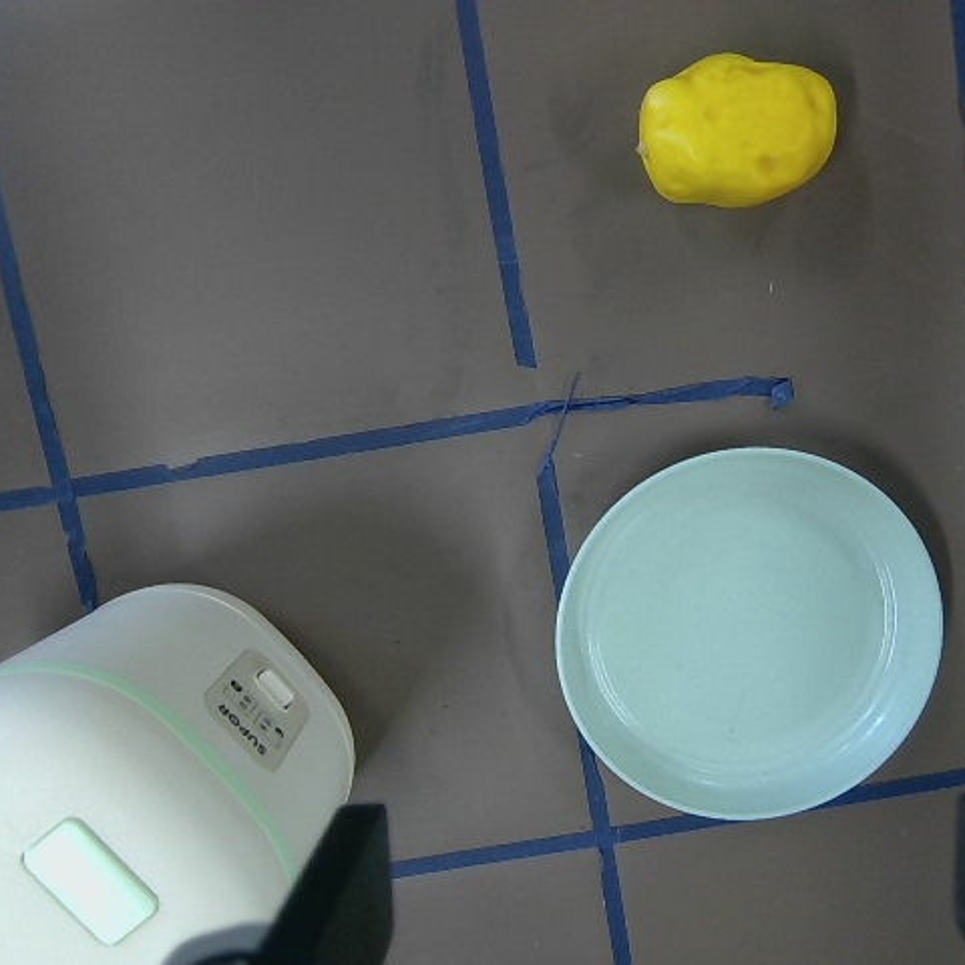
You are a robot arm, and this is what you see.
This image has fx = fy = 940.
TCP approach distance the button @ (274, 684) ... 0.256 metres
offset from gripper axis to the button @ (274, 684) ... left by 0.158 metres, down by 0.062 metres
